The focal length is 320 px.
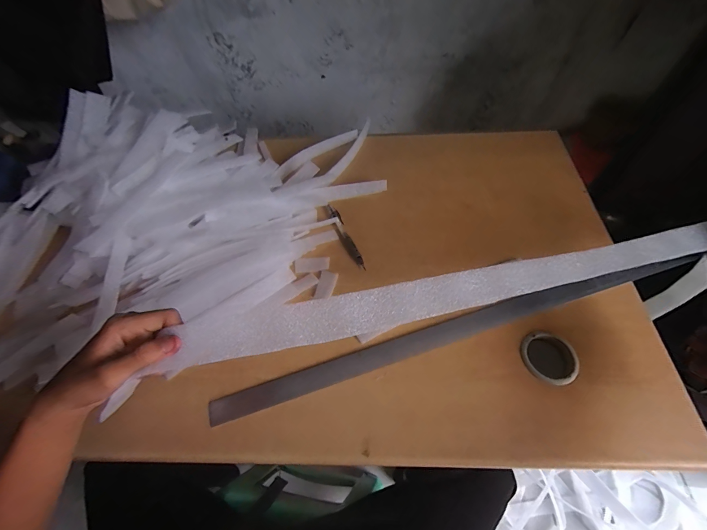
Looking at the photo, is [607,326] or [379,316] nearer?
[379,316]

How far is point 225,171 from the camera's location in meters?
0.52

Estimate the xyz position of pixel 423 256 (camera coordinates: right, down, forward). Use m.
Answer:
(0.111, -0.013, 0.505)

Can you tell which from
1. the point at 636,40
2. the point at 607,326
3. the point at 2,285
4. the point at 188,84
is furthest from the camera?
the point at 188,84

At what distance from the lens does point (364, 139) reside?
0.65m

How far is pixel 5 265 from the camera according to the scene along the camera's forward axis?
18.22 inches

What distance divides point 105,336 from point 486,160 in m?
0.64

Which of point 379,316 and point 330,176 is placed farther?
point 330,176

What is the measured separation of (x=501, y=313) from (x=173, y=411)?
0.44 meters

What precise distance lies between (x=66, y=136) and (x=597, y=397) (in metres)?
0.83

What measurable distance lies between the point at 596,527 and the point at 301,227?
111.7cm

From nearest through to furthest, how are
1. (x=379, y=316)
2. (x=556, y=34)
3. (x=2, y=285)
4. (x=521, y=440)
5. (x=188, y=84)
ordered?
(x=379, y=316) → (x=521, y=440) → (x=2, y=285) → (x=556, y=34) → (x=188, y=84)

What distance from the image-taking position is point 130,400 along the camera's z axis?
389 mm

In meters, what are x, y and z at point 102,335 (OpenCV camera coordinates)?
(-0.212, 0.060, 0.268)

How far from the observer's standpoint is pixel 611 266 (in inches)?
13.73

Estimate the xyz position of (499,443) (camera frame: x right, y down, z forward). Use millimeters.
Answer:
(167, 203, 362)

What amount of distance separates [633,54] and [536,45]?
0.864 feet

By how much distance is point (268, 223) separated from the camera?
492mm

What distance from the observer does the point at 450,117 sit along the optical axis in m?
1.27

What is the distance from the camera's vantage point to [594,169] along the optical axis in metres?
1.03

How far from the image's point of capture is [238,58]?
106.1 centimetres

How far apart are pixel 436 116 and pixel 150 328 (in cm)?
128.8
